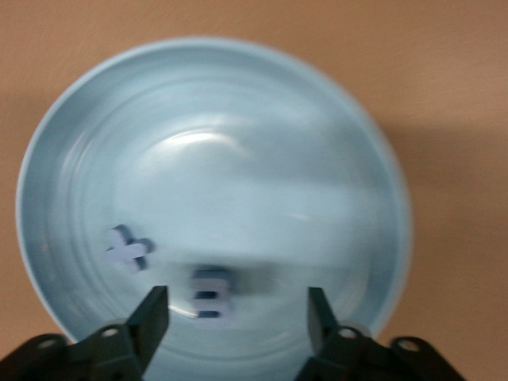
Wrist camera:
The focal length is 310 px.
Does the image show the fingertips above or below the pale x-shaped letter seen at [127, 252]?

below

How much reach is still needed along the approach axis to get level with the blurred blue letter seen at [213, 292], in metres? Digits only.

0.019

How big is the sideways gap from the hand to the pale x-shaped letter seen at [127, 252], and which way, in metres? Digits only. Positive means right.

-0.064

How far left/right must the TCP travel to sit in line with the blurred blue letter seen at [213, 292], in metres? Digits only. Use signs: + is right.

-0.016

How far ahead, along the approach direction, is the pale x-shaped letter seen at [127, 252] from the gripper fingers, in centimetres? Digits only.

1.4

